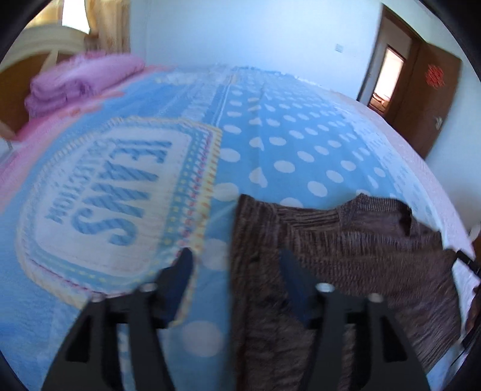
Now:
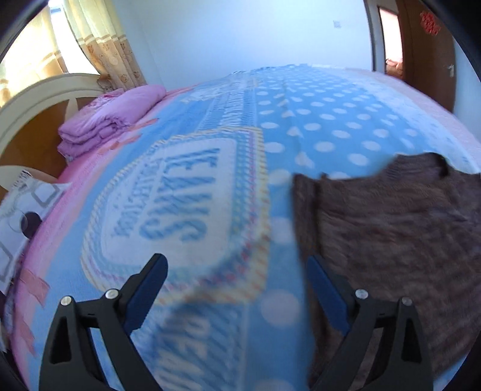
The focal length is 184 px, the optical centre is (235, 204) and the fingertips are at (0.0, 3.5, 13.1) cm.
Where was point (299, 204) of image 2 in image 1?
[239, 229]
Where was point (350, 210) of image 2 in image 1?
[294, 244]
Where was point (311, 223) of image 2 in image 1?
[247, 253]
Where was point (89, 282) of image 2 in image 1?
[20, 267]
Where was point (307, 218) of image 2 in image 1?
[244, 246]
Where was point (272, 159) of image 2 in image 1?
[223, 169]
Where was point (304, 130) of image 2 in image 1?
[268, 144]
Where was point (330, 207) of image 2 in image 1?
[272, 237]
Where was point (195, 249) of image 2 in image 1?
[120, 255]
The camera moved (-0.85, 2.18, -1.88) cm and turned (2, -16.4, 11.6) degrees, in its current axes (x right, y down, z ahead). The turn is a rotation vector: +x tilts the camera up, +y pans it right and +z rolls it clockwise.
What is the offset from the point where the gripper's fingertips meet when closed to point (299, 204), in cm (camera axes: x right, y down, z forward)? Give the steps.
In image 1: (239, 229)
Lens distortion: small
With the camera's turn undone = (239, 229) rotated by (-2, 16.4, -11.6) degrees = (299, 230)
Parallax in y = 230 − 204 = 26 px
Pixels from centre = 230 − 204 = 26 px
Depth = (focal length × move down − pixels from centre × move ahead) ÷ parallax = (184 × 2.18 − 26 × (-1.88)) ÷ 26 = (401.12 − (-48.88)) ÷ 26 = 450 ÷ 26 = 17.3 cm
Right of the camera ≈ 6.3 cm
Down from the camera ≈ 0.0 cm
From the fingertips = (right, down, depth) − fingertips = (6.3, 0.0, 17.3) − (0.0, 3.5, 13.1) = (6.3, -3.5, 4.2) cm
Would closing now pinch that exact spot? no
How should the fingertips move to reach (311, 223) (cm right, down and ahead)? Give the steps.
In image 1: (247, 253)
Lens distortion: small
With the camera's turn undone = (247, 253) rotated by (-2, 16.4, -11.6) degrees = (314, 254)
Parallax in y = 254 − 223 = 31 px
Pixels from centre = 254 − 204 = 50 px
Depth = (focal length × move down − pixels from centre × move ahead) ÷ parallax = (184 × 2.18 − 50 × (-1.88)) ÷ 31 = (401.12 − (-94)) ÷ 31 = 495.12 ÷ 31 = 16.0 cm
Right of the camera ≈ 7.1 cm
Down from the camera ≈ 1.8 cm
From the fingertips = (right, down, depth) − fingertips = (7.1, 1.8, 16.0) − (0.0, 3.5, 13.1) = (7.1, -1.7, 2.9) cm
Would closing now pinch that exact spot? no
